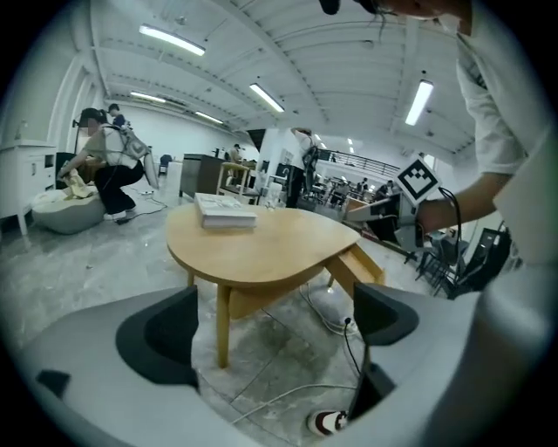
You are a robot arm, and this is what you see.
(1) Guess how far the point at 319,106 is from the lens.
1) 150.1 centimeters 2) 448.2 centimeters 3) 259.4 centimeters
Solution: 3)
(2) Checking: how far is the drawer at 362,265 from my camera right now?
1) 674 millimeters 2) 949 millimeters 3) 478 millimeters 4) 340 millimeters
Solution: 1)
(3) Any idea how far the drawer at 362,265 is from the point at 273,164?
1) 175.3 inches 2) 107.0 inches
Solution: 1)
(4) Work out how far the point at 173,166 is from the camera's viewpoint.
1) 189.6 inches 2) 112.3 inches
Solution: 2)
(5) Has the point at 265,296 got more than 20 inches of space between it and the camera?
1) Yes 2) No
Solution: 2)
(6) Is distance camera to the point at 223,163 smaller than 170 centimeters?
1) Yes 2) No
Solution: 1)
